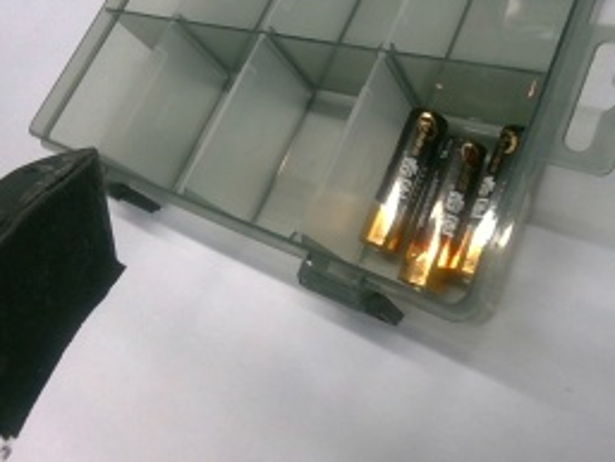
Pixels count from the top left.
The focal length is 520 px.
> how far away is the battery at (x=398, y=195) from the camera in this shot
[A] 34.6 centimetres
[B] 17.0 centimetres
B
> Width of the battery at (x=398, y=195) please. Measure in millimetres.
13 millimetres
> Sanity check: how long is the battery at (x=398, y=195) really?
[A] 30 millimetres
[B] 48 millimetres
B
